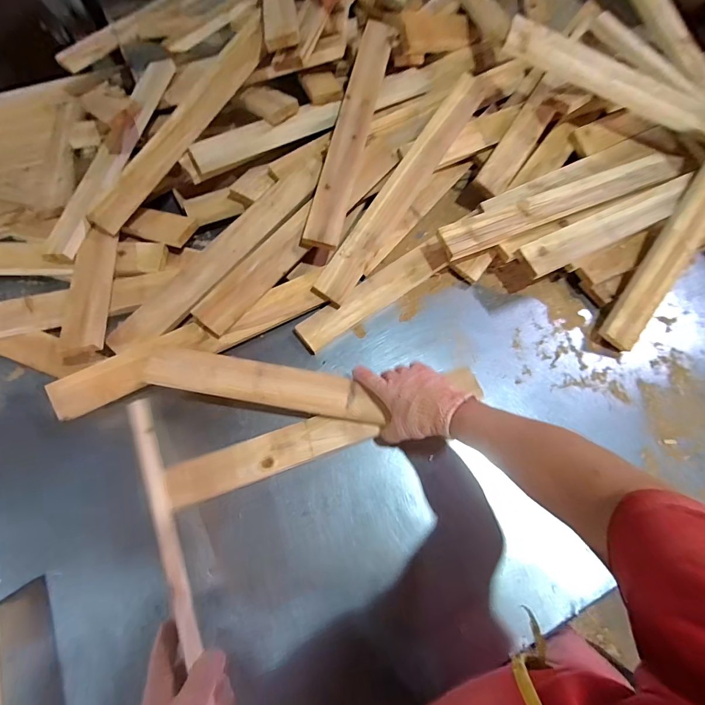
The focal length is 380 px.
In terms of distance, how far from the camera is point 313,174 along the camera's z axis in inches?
27.74

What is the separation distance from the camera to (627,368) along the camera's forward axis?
26.21 inches

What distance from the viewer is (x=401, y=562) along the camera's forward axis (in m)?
0.533

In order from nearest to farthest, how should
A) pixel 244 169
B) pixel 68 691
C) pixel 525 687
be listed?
pixel 525 687 → pixel 68 691 → pixel 244 169

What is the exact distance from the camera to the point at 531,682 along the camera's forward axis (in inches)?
8.82

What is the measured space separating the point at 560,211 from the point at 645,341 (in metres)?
0.284

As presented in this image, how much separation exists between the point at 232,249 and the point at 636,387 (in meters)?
0.746

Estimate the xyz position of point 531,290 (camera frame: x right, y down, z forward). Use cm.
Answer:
(34.1, -11.9, 71.9)

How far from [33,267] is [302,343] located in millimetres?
543

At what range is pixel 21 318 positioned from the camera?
25.08 inches

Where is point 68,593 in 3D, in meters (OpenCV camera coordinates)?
(-0.390, 0.331, 0.517)

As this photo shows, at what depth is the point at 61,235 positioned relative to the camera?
66.7cm

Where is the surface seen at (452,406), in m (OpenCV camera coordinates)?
(0.128, 0.069, 0.482)

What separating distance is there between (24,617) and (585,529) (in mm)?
720

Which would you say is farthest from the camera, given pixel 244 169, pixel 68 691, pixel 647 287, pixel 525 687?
pixel 244 169

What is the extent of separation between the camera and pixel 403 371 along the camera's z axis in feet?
1.875

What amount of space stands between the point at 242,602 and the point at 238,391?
29.0cm

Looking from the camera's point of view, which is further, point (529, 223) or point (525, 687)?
point (529, 223)

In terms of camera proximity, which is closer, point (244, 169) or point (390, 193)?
point (390, 193)

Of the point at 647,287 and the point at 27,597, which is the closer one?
the point at 27,597

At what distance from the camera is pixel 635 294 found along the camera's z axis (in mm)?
677

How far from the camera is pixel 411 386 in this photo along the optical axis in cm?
52.2

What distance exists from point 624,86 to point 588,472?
809 millimetres
